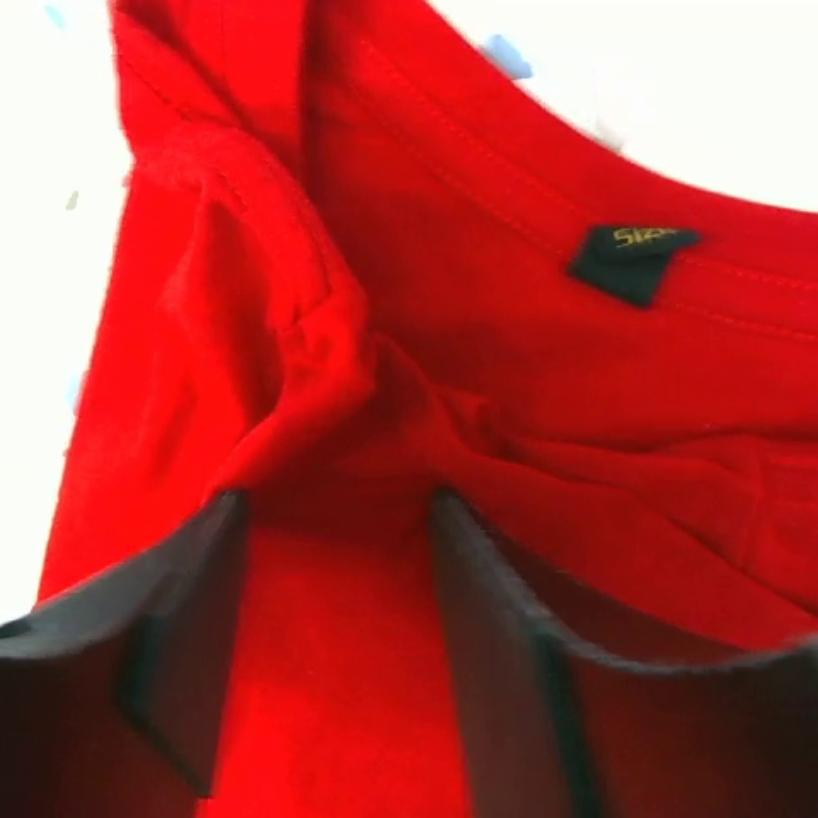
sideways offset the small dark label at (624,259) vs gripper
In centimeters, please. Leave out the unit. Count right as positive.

+5.3

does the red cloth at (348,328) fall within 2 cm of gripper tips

no

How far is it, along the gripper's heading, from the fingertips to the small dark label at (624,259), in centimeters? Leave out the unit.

2.0

